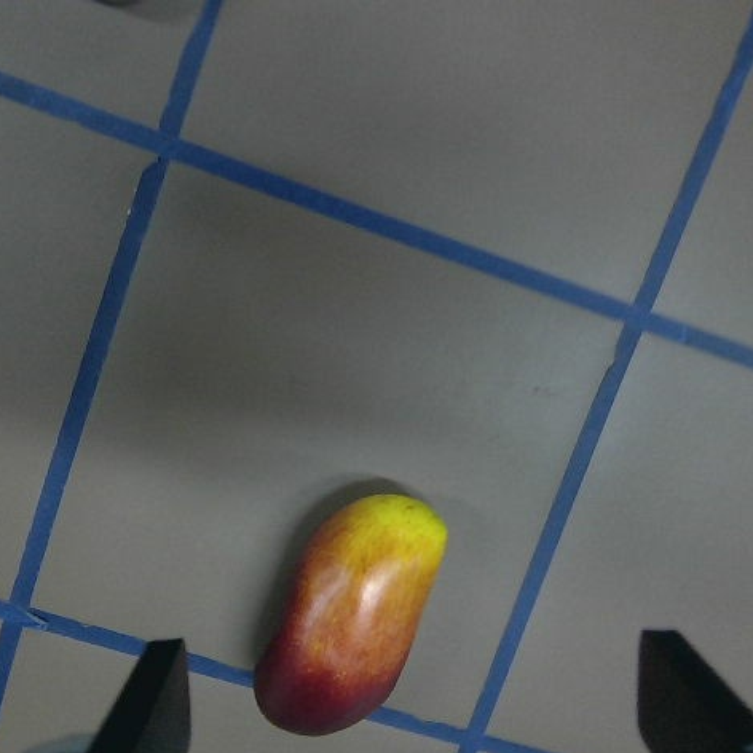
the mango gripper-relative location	0.9 in to the left, 3.1 in down and 5.7 in forward.
